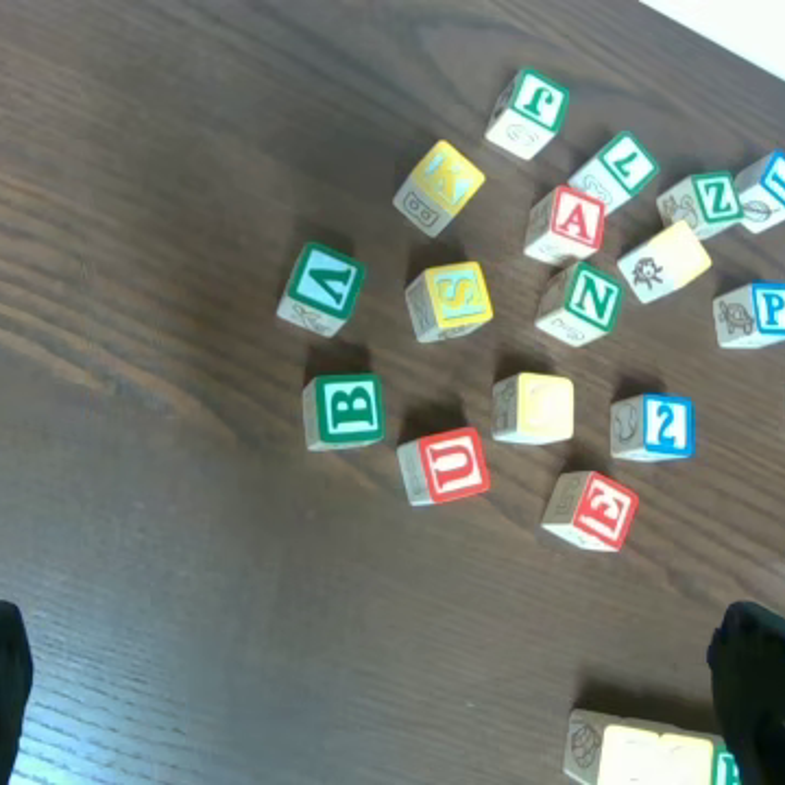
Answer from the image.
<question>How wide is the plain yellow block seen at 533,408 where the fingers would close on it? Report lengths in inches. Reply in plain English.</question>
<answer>For the plain yellow block seen at 533,408, the width is 1.5 inches.</answer>
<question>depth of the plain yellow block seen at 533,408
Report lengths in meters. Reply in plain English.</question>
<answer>The plain yellow block seen at 533,408 has a depth from the camera of 0.342 meters.</answer>
